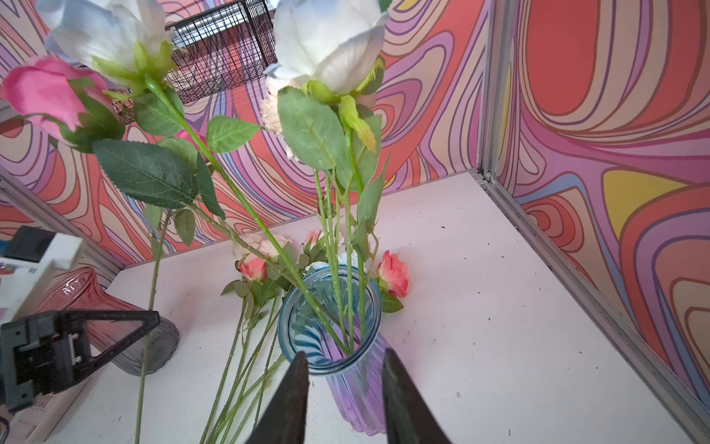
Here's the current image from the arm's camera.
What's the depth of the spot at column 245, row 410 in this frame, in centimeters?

40.0 centimeters

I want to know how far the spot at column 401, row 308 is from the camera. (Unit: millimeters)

436 millimeters

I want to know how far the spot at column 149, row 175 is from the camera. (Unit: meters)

0.187 meters

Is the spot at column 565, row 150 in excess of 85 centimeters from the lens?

no

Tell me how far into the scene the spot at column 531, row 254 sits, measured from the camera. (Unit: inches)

17.5 inches

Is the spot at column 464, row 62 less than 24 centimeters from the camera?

no

